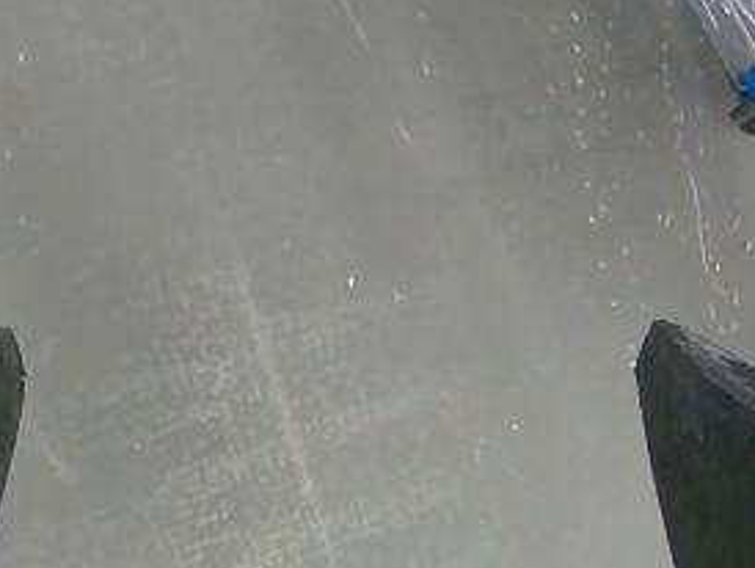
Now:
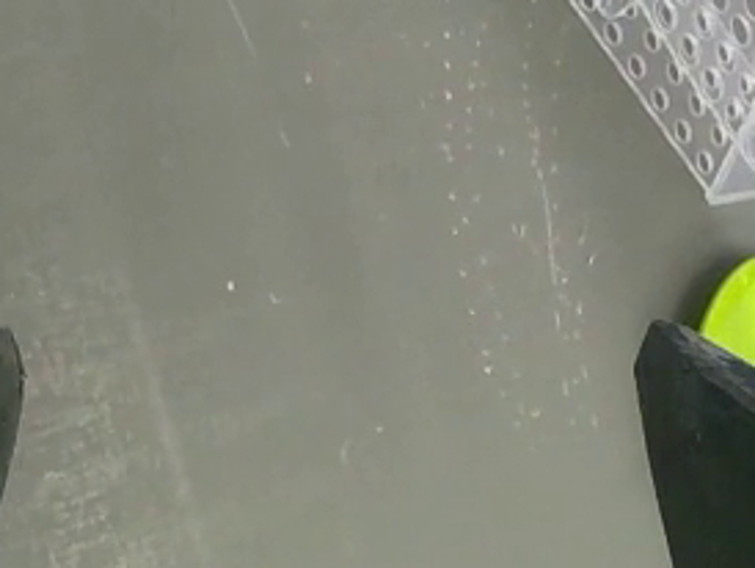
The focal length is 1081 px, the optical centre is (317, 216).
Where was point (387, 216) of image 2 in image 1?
[516, 207]
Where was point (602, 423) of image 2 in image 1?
out of view
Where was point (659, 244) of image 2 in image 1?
out of view
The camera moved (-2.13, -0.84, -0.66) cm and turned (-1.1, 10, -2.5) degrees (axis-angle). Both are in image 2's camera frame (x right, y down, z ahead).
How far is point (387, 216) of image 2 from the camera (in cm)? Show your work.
Match in image 1: (516, 207)
Lens distortion: small
With the camera's turn undone = (516, 207) rotated by (1.1, -10, 2.5) degrees = (326, 191)
Disparity in x = 326 − 387 = -61 px
Pixels from centre = 326 − 317 = 9 px
Depth = (focal length × move right − pixels from centre × move ahead) ÷ disparity = (1081 × (-2.13) − 9 × (-0.66)) ÷ (-61) = (-2302.53 − (-5.94)) ÷ (-61) = -2296.59 ÷ (-61) = 37.6 cm
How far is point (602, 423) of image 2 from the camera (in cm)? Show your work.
Match in image 1: out of view, so can't triangulate
Estimated depth ≈ 42.5 cm
